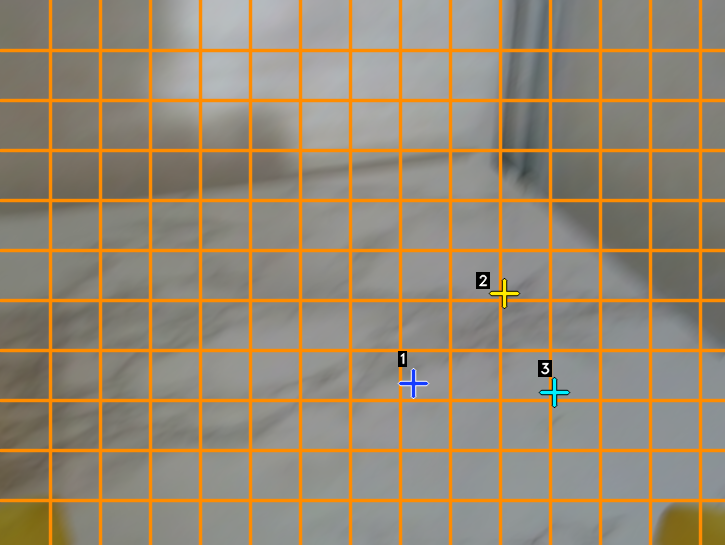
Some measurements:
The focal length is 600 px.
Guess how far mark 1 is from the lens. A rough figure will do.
0.28 m
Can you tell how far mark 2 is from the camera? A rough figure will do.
0.34 m
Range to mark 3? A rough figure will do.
0.27 m
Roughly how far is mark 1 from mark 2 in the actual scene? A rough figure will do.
0.09 m
